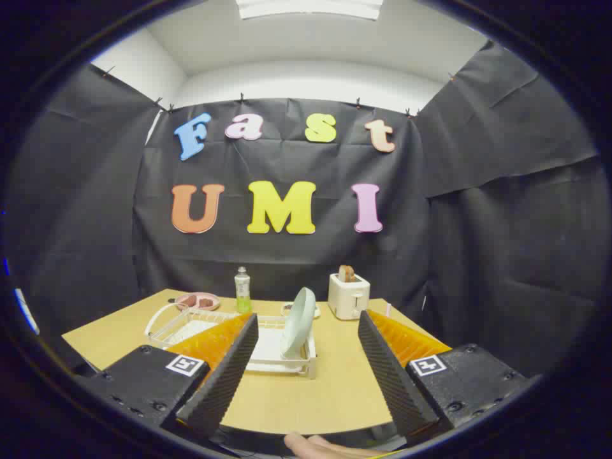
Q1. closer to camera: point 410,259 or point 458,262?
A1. point 458,262

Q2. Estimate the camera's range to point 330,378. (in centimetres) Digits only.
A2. 33.0

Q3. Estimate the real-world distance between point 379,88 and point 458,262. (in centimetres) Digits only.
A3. 155.5

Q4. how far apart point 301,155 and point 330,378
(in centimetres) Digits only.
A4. 114.1

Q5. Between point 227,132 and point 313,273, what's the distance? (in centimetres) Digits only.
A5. 106.6

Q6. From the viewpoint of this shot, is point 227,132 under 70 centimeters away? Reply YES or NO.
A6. NO

